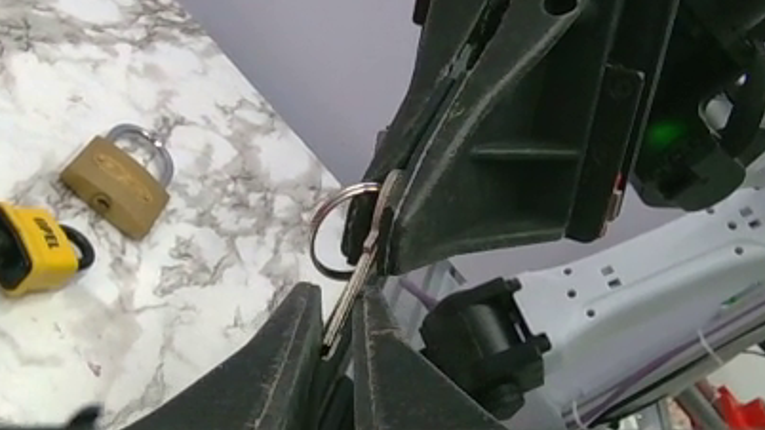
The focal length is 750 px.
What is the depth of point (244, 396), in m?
0.091
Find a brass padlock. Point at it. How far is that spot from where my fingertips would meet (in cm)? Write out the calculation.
Where the fingertips would meet: at (336, 305), depth: about 14.9 cm
Brass padlock: at (107, 177), depth: about 48.7 cm
Ahead = object depth - fingertip depth = 48.7 - 14.9 = 33.8 cm
Right of the fingertips: about -16.5 cm
Down from the fingertips: about -4.0 cm
Distance = sqrt(ahead^2 + right^2 + down^2) = sqrt(33.8^2 + (-16.5)^2 + (-4.0)^2) = 37.8 cm
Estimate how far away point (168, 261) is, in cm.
51.3
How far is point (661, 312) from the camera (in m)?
0.514
